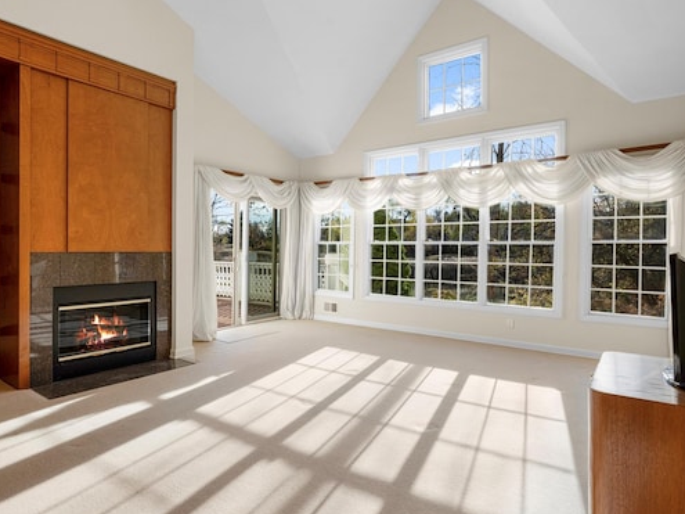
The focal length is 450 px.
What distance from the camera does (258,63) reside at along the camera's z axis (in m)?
5.52

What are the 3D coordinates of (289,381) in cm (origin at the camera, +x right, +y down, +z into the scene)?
(-47, 110, 395)

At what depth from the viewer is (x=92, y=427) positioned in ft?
9.22

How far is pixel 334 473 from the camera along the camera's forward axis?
2.41 m

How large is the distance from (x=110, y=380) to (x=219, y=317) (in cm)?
275

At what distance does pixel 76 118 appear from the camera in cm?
370

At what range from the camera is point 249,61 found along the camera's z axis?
18.1 feet

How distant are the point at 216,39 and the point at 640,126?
4698mm

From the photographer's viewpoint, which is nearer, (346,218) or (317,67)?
(317,67)

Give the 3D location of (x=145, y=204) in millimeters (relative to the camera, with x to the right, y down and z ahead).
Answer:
(-1940, -520, 4270)

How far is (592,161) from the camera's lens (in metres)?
4.97

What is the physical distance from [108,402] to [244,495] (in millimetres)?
1706

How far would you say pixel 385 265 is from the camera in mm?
6686

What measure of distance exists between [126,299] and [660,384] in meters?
4.03

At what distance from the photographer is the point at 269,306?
721 cm

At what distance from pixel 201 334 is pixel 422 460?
365cm

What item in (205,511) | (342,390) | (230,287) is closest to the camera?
(205,511)

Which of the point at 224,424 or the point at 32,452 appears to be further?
the point at 224,424

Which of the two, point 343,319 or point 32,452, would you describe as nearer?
point 32,452

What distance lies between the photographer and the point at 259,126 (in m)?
6.64

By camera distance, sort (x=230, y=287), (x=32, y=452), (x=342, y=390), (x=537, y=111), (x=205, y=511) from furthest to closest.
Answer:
1. (x=230, y=287)
2. (x=537, y=111)
3. (x=342, y=390)
4. (x=32, y=452)
5. (x=205, y=511)

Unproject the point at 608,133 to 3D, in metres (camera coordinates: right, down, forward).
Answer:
(2.83, -1.32, 5.06)

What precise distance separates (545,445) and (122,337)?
3641 mm
